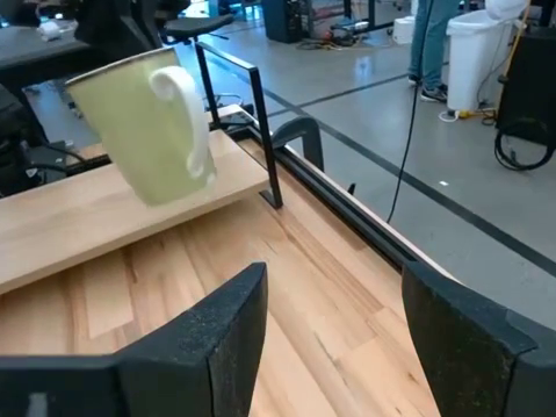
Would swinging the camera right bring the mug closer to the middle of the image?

no

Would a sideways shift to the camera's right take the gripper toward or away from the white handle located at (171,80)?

away from

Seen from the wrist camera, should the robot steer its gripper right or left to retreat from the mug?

right

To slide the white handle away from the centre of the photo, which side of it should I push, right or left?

right

